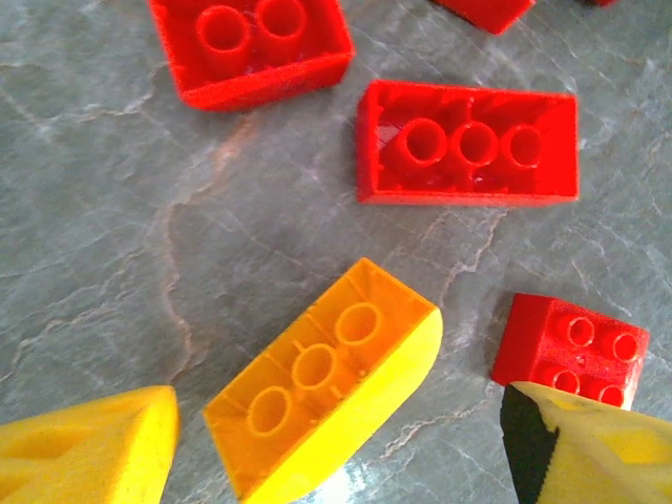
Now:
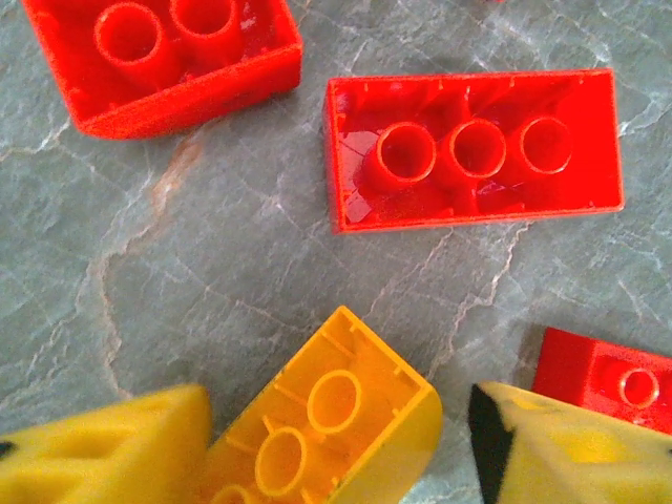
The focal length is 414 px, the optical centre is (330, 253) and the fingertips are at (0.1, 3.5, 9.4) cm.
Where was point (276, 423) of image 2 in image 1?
[306, 344]
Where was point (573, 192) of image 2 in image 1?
[543, 184]
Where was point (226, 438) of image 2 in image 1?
[264, 355]
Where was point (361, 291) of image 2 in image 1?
[375, 251]
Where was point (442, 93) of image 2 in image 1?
[453, 100]
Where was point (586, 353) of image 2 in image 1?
[544, 310]
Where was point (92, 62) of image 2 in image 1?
[189, 48]
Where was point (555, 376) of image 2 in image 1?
[520, 329]
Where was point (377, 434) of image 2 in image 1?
[394, 342]
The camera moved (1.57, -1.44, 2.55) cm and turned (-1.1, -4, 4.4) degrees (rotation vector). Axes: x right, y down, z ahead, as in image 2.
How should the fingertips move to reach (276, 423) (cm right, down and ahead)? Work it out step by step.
Match in image 1: (306, 344)
Lens distortion: small
Corrected for the turn = (306, 344) rotated by (1.1, 4, -4.4) degrees = (342, 336)
Disparity in y = 336 - 423 = -87 px
Pixels from centre = 336 - 253 = 83 px
Depth = (focal length × move down - pixels from centre × move ahead) / disparity = (414 × (-1.44) - 83 × 2.55) / (-87) = (-596.16 - 211.65) / (-87) = -807.81 / (-87) = 9.3 cm
Right of the camera = (x - centre x) × depth / focal length = (276 - 330) × 9.3 / 414 = -1.2 cm
Down from the camera = (y - centre y) × depth / focal length = (423 - 253) × 9.3 / 414 = 3.8 cm
Offset = (right, down, depth) - fingertips = (-1.2, 3.8, 9.3) - (0.1, 3.5, 9.4) = (-1.3, 0.3, -0.1) cm
Would closing now pinch that exact spot? yes
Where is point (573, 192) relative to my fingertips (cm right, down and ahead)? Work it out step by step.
Match in image 1: (543, 184)
Lens distortion: small
Corrected for the turn = (543, 184) rotated by (1.1, 4, -4.4) degrees = (575, 155)
Disparity in y = 155 - 192 = -37 px
Pixels from centre = 155 - 253 = -98 px
Depth = (focal length × move down - pixels from centre × move ahead) / disparity = (414 × (-1.44) - (-98) × 2.55) / (-37) = (-596.16 - (-249.9)) / (-37) = -346.26 / (-37) = 9.4 cm
Right of the camera = (x - centre x) × depth / focal length = (573 - 330) × 9.4 / 414 = 5.5 cm
Down from the camera = (y - centre y) × depth / focal length = (192 - 253) × 9.4 / 414 = -1.4 cm
Offset = (right, down, depth) - fingertips = (5.5, -1.4, 9.4) - (0.1, 3.5, 9.4) = (5.4, -4.9, 0.0) cm
Would closing now pinch that exact spot? no
